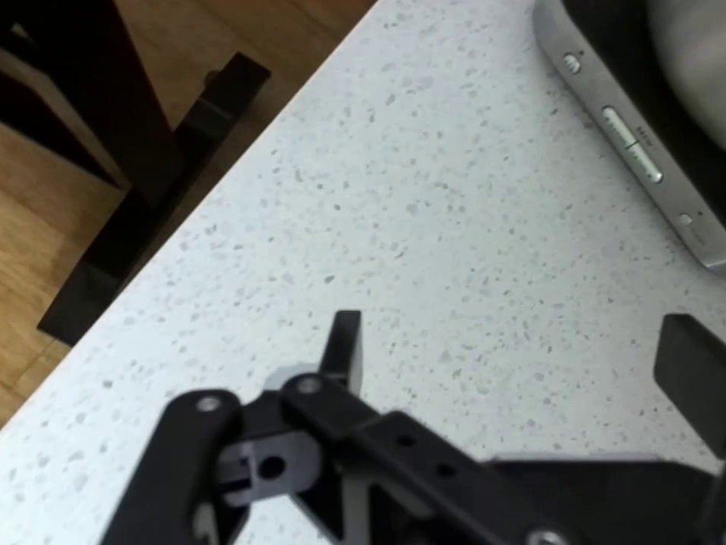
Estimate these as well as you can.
**Question:** How far back from the lens is the small round button near [572, 64]?
**Answer:** 24.3 cm

**Question:** How far back from the lens is the counter near [431, 228]?
**Answer:** 24.3 cm

**Question:** How far back from the lens is the long split button near [629, 140]?
**Answer:** 24.1 cm

**Question:** How far back from the lens is the spot at pixel [537, 434]?
**Answer:** 23.3 cm

**Question:** How far back from the lens is the spot at pixel [682, 297]?
**Answer:** 25.5 cm

**Question:** How far back from the lens is the spot at pixel [562, 305]?
**Answer:** 24.5 cm

**Question:** distance camera the spot at pixel [166, 501]
**Answer:** 8.5 cm

